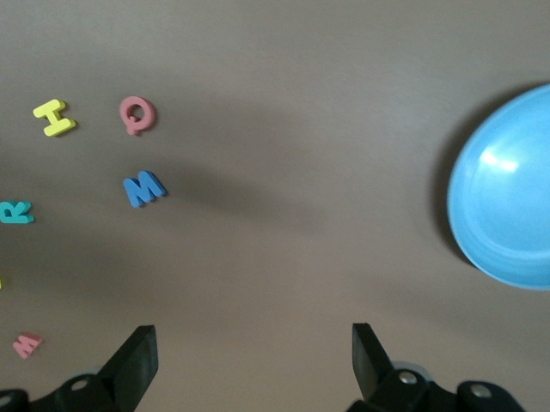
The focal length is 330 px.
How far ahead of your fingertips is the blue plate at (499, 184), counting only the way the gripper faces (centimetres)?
16.8 cm.
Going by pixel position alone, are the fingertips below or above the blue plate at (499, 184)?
Below.
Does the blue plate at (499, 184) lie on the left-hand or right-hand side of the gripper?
Right.
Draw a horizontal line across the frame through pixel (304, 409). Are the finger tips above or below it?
Above.
